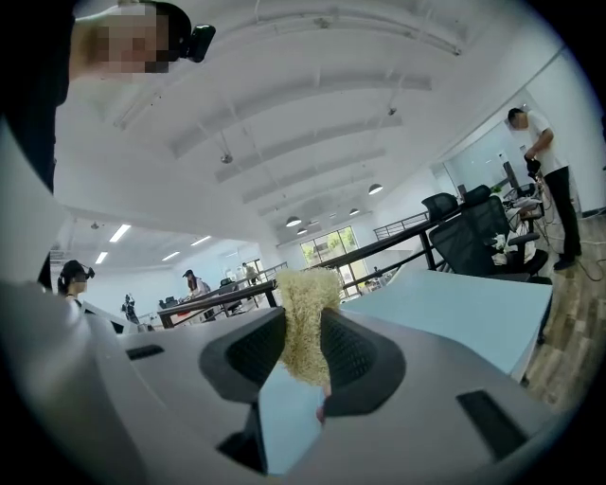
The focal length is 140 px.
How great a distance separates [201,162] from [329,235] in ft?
18.157

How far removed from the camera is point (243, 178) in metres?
3.754

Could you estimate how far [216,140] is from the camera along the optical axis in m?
2.041

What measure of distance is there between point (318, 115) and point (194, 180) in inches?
123.56

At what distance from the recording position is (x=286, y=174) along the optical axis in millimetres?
4331

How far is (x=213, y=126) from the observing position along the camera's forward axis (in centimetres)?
188.1

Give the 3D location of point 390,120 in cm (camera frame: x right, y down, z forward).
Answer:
(247.9, -319.6, 286.3)

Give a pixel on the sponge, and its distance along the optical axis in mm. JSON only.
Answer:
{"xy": [305, 323], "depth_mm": 99}

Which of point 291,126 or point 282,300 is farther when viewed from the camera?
point 291,126

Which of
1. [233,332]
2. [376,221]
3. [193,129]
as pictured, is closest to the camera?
[233,332]

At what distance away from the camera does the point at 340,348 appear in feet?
0.235

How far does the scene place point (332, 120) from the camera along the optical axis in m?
2.764

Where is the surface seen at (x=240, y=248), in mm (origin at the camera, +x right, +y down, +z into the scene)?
(-2520, 508, 5594)

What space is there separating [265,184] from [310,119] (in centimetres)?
241.5

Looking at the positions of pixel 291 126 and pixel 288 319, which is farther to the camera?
pixel 291 126

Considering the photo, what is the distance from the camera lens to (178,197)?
83.07 inches

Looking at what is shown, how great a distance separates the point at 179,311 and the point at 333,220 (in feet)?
20.646

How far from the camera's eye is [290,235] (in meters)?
6.692
